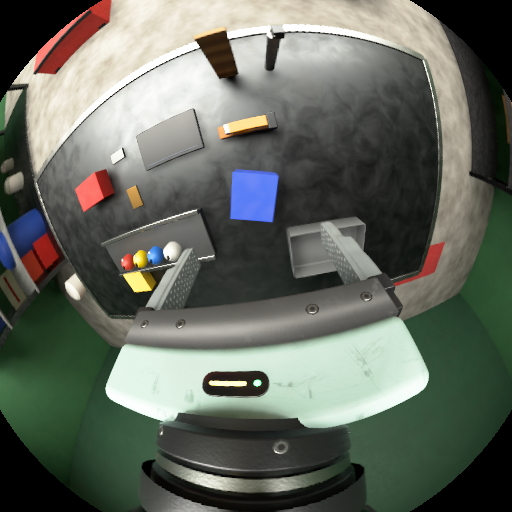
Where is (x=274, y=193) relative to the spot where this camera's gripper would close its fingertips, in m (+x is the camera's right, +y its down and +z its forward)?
(0.036, -0.115, 0.189)

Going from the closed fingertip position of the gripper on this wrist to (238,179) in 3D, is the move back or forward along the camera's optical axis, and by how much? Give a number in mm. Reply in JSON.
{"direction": "forward", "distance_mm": 175}

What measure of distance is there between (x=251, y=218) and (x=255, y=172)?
0.318ft

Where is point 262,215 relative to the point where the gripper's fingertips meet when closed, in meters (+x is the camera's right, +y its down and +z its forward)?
(0.013, -0.075, 0.216)

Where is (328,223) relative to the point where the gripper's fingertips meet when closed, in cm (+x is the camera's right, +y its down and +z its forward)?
(5.7, -1.7, -1.8)

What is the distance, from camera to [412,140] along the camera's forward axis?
0.933 ft

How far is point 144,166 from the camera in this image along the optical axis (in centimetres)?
35.2

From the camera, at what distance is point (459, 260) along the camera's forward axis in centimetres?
151.4

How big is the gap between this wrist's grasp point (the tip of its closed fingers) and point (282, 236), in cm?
31.8

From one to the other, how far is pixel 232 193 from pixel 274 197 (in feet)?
0.277

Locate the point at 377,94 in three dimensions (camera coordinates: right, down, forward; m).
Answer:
(0.296, -0.393, 0.237)

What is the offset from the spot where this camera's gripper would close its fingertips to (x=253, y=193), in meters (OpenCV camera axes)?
(-0.006, -0.115, 0.190)

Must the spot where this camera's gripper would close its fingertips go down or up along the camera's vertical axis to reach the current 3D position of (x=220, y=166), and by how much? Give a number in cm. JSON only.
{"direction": "up", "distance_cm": 19.2}

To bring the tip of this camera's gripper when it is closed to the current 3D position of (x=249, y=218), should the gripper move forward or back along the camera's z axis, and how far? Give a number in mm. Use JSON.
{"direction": "forward", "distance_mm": 219}

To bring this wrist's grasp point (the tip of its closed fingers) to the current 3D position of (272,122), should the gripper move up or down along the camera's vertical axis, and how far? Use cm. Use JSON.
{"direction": "up", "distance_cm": 24.9}

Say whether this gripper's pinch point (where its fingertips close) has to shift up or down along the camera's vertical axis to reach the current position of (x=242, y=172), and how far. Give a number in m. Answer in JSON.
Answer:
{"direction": "up", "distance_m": 0.152}

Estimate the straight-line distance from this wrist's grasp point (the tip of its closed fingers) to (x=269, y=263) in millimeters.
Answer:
358

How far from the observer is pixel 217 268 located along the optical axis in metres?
0.519

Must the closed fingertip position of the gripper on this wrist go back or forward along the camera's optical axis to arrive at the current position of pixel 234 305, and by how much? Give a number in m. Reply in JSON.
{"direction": "back", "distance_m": 0.085}

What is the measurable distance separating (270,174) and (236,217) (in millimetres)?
114
